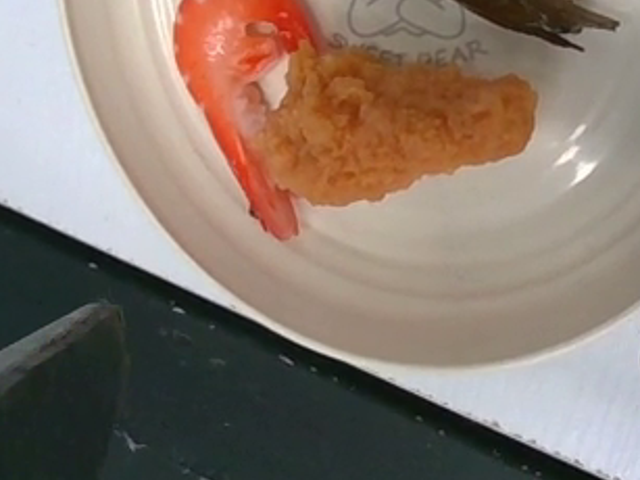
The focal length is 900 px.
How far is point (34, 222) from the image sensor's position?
0.35 metres

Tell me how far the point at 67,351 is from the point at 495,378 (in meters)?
0.16

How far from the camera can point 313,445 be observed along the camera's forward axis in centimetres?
30.8

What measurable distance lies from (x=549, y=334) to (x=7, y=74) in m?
0.21

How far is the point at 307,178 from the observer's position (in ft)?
0.73

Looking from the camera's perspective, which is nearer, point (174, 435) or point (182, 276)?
point (182, 276)

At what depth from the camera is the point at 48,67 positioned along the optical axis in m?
0.31

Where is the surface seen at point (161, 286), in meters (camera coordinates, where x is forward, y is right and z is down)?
(0.324, -0.055, 0.016)

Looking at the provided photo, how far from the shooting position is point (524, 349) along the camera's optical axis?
0.22 m

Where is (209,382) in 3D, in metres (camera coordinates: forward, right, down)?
(0.324, -0.038, 0.050)

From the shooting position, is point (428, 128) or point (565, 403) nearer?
point (428, 128)

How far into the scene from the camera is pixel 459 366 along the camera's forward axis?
0.23 meters

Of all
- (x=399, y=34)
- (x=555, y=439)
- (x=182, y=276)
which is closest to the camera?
(x=399, y=34)

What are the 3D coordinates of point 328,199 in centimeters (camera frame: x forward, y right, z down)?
(22.4, 0.3, -1.0)

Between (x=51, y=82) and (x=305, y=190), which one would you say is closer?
(x=305, y=190)

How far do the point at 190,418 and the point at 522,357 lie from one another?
0.503ft

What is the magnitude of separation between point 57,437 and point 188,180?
0.520 ft

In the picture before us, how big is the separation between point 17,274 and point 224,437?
4.11 inches

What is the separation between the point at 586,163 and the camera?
21.9 centimetres

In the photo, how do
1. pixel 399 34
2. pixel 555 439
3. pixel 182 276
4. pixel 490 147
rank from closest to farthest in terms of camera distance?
pixel 490 147
pixel 399 34
pixel 555 439
pixel 182 276

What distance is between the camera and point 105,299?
33.8cm

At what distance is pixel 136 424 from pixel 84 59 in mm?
148

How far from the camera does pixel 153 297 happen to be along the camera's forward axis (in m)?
0.33
